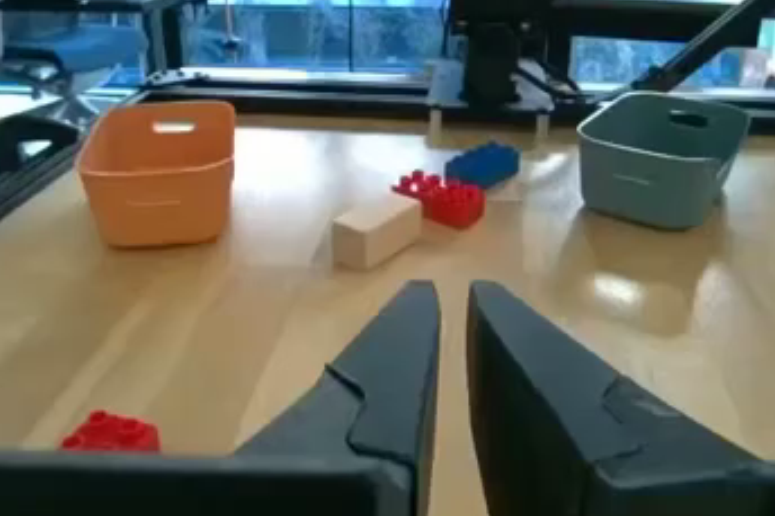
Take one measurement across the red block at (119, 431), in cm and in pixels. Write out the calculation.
Real size ≈ 3.3 cm
Edges: (78, 430), (157, 433)
Size in the image = sqrt((157 - 78)^2 + (433 - 430)^2) = 79 px
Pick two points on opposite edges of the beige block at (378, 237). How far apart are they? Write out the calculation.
Real size ≈ 3.8 cm
Edges: (367, 206), (387, 258)
Size in the image = sqrt((387 - 367)^2 + (258 - 206)^2) = 56 px
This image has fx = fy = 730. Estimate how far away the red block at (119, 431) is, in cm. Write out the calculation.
Distance = focal length * real size / size in the image = 730 * 3.3 / 79 = 30.5 cm
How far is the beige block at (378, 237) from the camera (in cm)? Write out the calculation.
Distance = focal length * real size / size in the image = 730 * 3.8 / 56 = 49.5 cm
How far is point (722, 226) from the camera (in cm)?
54.3
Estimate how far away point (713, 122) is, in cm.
61.5
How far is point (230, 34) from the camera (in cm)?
312.7
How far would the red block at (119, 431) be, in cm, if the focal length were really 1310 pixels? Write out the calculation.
Distance = focal length * real size / size in the image = 1310 * 3.3 / 79 = 54.7 cm
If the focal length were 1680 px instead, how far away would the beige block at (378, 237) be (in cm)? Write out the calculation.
Distance = focal length * real size / size in the image = 1680 * 3.8 / 56 = 114.0 cm
